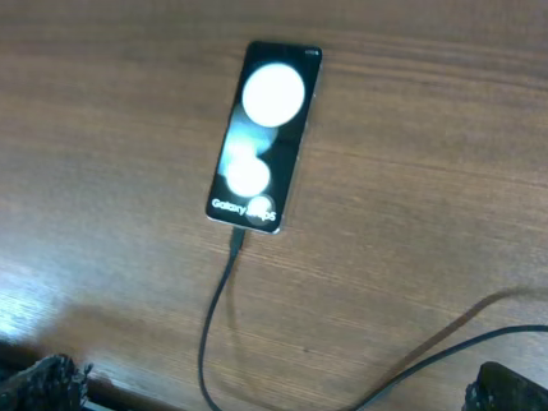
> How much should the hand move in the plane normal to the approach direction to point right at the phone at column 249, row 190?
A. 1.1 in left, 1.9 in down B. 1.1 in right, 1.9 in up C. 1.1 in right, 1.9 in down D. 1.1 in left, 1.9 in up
A.
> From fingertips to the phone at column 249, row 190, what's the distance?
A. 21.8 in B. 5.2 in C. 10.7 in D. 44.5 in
C.
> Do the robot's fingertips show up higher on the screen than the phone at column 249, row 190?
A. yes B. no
B.
